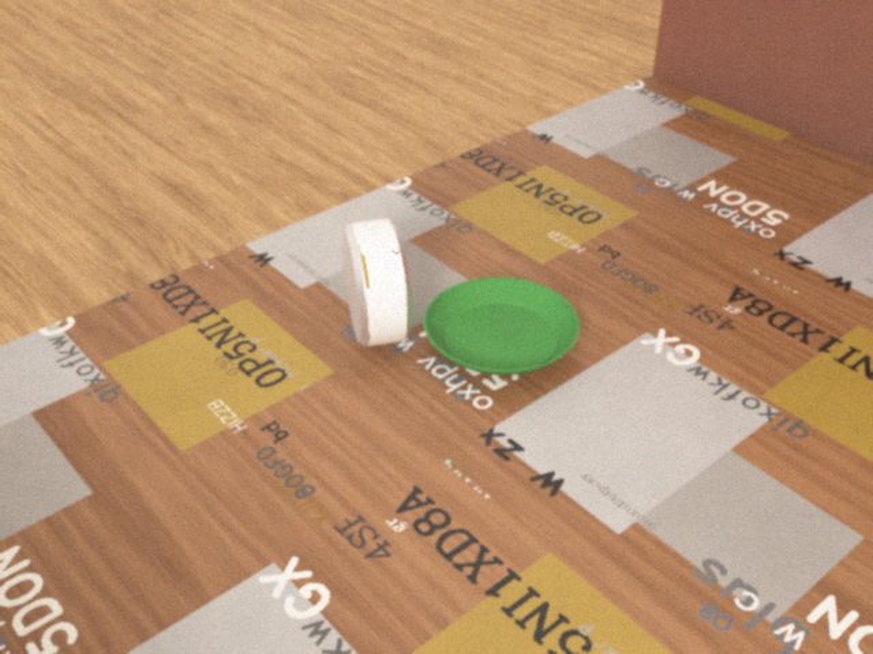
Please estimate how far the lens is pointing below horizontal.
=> 38°
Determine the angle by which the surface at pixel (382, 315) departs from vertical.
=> 4°
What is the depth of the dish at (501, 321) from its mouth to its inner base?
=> 14 millimeters
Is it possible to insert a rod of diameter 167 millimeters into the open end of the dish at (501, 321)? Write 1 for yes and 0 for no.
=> 0
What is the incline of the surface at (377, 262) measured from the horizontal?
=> 36°
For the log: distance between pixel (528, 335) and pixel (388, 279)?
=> 118 millimeters
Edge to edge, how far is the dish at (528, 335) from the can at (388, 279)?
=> 10 millimeters
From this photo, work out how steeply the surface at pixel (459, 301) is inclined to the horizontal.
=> 43°
